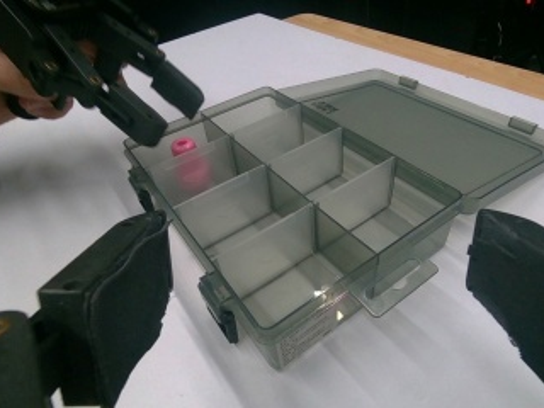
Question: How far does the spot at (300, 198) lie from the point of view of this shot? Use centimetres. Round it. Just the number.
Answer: 21

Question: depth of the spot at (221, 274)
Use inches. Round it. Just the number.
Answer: 7

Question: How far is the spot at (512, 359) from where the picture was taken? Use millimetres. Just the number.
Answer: 168

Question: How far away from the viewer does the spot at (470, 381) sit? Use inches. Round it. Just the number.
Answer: 6

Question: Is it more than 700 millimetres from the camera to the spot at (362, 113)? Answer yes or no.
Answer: No

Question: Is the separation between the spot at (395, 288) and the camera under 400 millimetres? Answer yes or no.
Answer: Yes

